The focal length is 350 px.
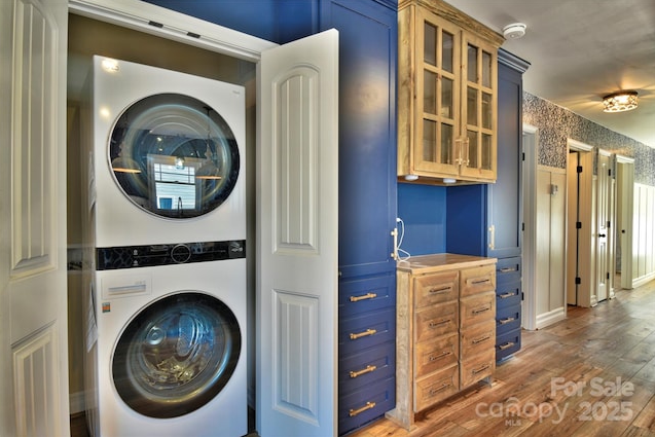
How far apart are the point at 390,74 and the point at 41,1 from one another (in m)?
1.50

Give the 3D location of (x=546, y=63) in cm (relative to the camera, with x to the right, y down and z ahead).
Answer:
(191, -135, 302)

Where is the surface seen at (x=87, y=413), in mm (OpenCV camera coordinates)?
(-1198, 977, 1736)

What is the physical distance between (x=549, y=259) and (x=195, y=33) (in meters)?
4.05

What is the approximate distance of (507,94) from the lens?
9.04 ft

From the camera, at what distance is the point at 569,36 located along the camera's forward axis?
256 cm

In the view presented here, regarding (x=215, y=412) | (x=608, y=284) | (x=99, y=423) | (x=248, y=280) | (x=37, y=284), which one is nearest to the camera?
(x=37, y=284)

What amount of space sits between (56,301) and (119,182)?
1.59ft

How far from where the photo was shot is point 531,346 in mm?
3214

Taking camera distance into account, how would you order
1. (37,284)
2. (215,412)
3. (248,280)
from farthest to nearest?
(248,280) → (215,412) → (37,284)

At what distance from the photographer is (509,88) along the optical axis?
277cm

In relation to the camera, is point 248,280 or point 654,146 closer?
point 248,280

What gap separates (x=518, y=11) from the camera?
7.37ft

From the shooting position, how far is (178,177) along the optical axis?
153cm

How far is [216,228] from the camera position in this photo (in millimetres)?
1634

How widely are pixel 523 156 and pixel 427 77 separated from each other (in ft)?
7.04

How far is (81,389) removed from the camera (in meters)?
1.87

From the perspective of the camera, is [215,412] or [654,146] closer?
[215,412]

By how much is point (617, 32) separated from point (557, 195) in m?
1.94

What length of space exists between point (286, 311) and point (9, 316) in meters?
1.03

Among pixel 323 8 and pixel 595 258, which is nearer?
pixel 323 8

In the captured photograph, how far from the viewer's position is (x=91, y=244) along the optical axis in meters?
1.44

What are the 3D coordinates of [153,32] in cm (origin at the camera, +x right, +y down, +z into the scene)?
(-77, -83, 155)
